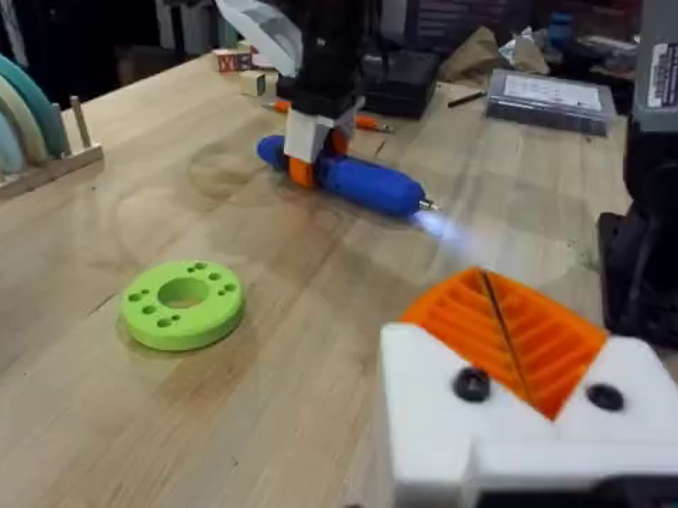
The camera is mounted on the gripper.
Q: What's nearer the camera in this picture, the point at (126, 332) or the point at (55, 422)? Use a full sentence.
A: Out of the point at (126, 332) and the point at (55, 422), closest to the camera is the point at (55, 422).
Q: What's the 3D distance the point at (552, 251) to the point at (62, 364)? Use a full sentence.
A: The straight-line distance between the point at (552, 251) and the point at (62, 364) is 43.9 centimeters.
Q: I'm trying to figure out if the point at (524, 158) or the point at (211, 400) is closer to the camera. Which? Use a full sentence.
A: Checking the point at (524, 158) against the point at (211, 400), the one with less depth is the point at (211, 400).
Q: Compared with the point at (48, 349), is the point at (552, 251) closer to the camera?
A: nope
